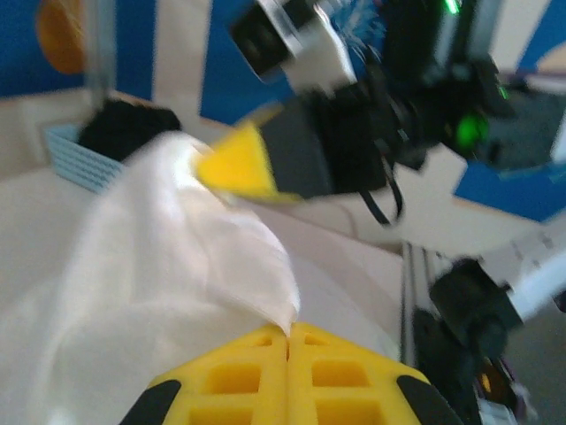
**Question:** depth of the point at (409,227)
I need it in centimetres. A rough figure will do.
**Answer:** 70 centimetres

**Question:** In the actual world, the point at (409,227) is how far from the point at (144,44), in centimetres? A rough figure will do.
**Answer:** 66 centimetres

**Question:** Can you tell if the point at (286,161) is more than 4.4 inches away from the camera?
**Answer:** yes

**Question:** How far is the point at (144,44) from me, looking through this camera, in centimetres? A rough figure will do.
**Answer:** 71 centimetres

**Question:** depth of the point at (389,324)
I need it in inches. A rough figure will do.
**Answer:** 20 inches

